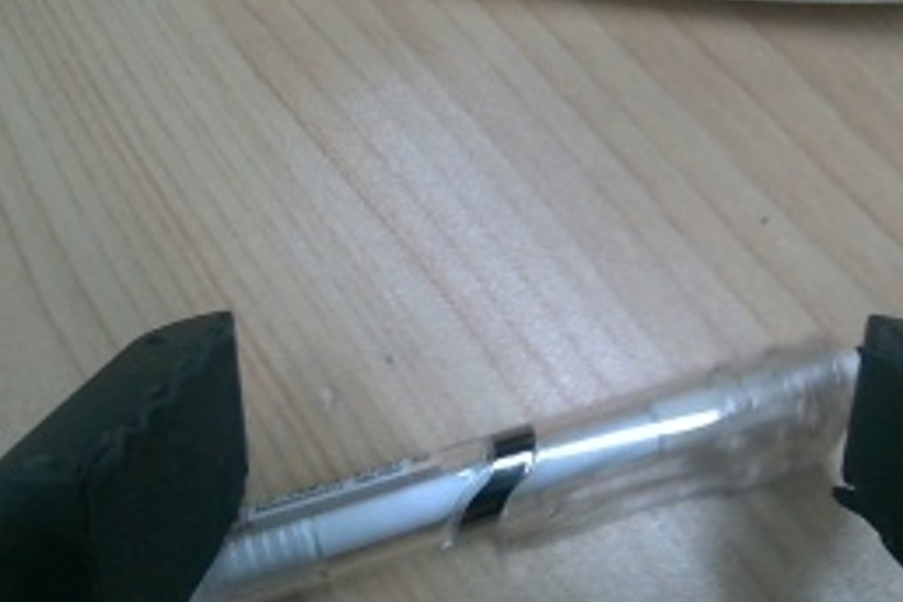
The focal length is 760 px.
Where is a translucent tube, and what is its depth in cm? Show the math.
Position in the image: (719, 432)
Edges: (505, 434), (534, 535)
Size in pixels = √((534 − 505)² + (535 − 434)²) = 105 px
Physical size ≈ 1.4 cm
Depth = focal length × physical size / size in pixels = 760 × 1.4 / 105 = 10.1 cm
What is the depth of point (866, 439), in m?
0.083
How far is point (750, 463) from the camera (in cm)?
10.6
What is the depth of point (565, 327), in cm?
11.2
